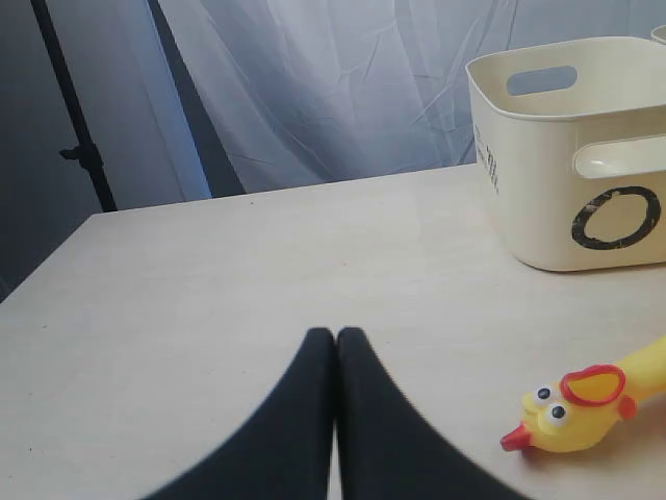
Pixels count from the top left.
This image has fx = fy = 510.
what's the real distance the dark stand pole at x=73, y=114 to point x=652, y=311 794 mm
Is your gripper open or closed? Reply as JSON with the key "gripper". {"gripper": "closed"}
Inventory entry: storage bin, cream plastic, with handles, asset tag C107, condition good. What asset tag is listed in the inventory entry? The asset tag listed is C107.
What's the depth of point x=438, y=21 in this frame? 745 mm
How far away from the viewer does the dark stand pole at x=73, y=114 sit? 797 mm
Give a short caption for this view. Tabletop with a toy and a cream bin
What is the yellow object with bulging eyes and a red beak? A rubber chicken toy
